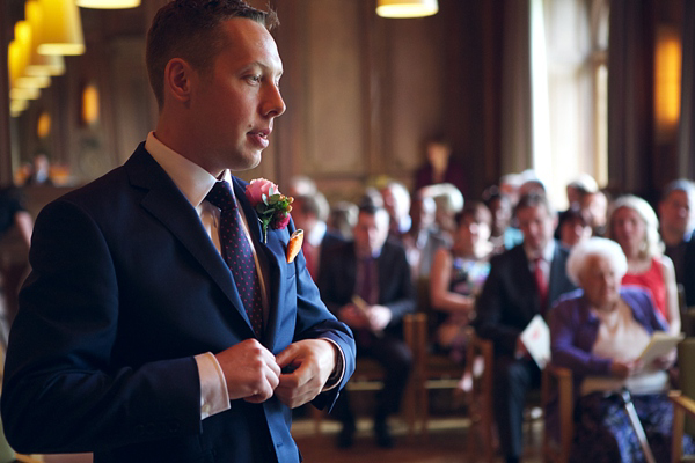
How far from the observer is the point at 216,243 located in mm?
1396

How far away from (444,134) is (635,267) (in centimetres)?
649

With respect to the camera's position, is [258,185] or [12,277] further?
[12,277]

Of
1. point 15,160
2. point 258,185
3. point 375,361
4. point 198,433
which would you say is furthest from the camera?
point 15,160

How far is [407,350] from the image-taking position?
5.31 metres

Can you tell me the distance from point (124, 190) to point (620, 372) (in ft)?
9.79

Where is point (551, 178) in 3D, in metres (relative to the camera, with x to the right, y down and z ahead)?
(2.28, -0.59, 9.44)

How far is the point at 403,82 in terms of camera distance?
11047 millimetres

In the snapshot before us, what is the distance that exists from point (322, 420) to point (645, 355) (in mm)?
2587

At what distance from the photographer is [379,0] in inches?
237

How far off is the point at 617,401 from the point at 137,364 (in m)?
3.01

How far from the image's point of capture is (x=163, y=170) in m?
1.37

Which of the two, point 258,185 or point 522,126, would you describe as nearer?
point 258,185

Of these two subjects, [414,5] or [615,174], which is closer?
[414,5]

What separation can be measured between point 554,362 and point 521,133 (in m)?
5.85

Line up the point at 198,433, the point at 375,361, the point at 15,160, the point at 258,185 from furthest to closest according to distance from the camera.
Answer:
the point at 15,160 > the point at 375,361 > the point at 258,185 > the point at 198,433

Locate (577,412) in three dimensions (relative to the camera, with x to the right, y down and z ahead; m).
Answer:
(1.06, 0.83, 3.89)

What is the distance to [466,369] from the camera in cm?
523

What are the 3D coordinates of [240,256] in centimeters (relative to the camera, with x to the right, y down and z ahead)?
(-18, 4, 139)

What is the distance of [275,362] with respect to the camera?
4.17 ft

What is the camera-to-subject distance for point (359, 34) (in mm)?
10883

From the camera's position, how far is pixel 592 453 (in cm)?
376

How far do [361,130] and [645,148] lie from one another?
428 cm
